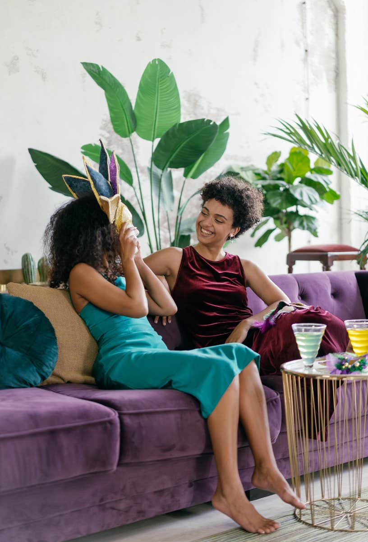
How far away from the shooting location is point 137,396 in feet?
5.78

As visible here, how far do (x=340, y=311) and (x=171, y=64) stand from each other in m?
2.67

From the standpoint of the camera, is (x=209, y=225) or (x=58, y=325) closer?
(x=58, y=325)

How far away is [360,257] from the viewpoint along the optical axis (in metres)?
3.40

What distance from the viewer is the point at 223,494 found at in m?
1.75

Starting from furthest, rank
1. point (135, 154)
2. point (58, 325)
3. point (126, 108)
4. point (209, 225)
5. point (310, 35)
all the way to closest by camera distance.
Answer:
point (310, 35)
point (135, 154)
point (126, 108)
point (209, 225)
point (58, 325)

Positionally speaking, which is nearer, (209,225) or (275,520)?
(275,520)

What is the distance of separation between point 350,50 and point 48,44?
10.3ft

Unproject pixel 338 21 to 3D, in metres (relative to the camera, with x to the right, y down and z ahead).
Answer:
(1.49, -2.40, 5.93)

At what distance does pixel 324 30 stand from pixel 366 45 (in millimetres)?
534

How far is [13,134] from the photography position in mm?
4045

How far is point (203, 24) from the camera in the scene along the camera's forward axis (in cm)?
497

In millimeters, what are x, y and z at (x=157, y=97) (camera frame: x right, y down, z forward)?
(-167, -1076, 3826)

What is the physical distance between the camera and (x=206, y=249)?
101 inches

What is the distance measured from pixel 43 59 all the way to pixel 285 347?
9.48 feet

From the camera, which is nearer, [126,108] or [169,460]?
[169,460]

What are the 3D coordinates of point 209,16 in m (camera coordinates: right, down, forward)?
(0.21, -2.08, 5.01)

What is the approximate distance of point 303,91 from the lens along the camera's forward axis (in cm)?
568

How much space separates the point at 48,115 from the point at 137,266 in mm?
2319

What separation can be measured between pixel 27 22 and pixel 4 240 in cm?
145

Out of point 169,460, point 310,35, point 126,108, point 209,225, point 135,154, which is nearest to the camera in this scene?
point 169,460

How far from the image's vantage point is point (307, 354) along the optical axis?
169 centimetres

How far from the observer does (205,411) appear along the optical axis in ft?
5.86
